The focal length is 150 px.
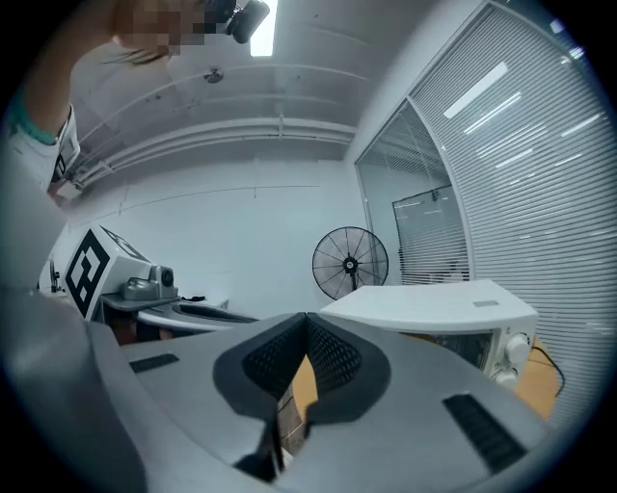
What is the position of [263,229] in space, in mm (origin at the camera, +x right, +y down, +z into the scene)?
(-569, -169, 1782)

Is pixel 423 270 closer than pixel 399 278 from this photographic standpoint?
Yes

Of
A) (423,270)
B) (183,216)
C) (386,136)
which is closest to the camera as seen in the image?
(423,270)

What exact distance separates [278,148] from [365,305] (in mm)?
2388

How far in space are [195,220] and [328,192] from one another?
1.876 m

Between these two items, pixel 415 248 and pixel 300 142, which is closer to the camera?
pixel 415 248

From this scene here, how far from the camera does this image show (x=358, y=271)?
57.80 inches

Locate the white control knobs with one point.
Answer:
(511, 351)

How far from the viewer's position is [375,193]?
5.075 feet

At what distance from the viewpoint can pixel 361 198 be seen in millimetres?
1765

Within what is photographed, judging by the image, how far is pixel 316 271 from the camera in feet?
4.884

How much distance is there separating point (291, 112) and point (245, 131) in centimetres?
77.8

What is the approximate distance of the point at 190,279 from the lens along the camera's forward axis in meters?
1.517

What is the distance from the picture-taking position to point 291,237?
1.832m

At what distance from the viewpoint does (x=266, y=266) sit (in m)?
1.727

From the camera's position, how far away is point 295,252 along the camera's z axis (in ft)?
5.947

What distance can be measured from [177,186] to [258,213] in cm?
135.3

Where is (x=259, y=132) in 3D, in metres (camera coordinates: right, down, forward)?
(-0.600, -1.361, 1.478)
